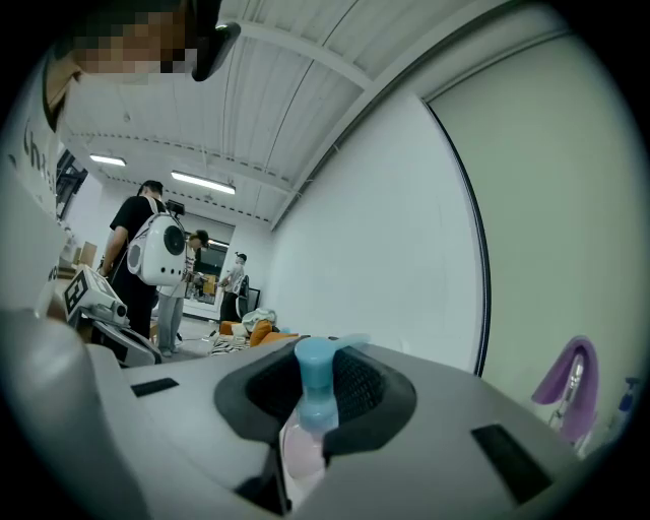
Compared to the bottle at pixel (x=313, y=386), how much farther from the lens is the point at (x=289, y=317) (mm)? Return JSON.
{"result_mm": 1331}
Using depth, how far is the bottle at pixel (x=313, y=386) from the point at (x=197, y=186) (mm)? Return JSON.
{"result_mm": 3902}
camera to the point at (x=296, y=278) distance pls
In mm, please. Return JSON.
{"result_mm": 1538}
